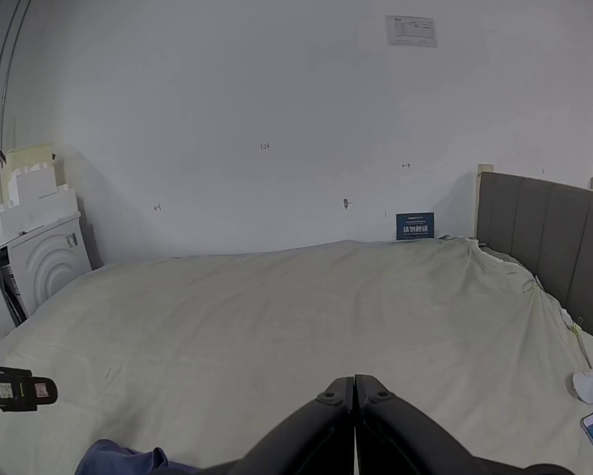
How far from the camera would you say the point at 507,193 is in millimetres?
706

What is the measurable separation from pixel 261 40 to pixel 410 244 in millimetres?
1146

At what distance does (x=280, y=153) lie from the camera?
3.826 ft

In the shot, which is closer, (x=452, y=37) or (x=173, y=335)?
(x=173, y=335)

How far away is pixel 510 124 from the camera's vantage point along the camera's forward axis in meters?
0.910

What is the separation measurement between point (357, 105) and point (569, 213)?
0.905m

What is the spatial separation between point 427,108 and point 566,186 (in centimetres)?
72.2

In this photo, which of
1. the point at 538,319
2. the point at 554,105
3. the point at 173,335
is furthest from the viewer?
the point at 554,105

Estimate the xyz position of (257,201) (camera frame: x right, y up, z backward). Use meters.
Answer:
(-0.185, 0.166, -1.243)

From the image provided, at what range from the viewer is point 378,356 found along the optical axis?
0.455m

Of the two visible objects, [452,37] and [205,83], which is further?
[205,83]

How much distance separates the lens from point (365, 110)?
1050 mm

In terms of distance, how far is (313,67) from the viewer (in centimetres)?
103.8

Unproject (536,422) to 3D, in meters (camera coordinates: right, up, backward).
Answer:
(0.333, -0.271, -0.212)

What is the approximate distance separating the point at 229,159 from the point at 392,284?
3.021 feet

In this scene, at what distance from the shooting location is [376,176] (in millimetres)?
1115

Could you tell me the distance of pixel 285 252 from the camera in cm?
115.8

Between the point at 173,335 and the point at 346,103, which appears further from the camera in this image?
the point at 346,103

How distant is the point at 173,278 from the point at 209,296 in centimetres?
30.0

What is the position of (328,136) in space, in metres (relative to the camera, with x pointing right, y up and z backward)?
(0.123, 0.436, -1.111)

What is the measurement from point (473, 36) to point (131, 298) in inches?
70.79

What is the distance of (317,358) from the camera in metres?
0.484

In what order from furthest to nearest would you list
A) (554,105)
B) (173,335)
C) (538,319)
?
(554,105) > (173,335) > (538,319)
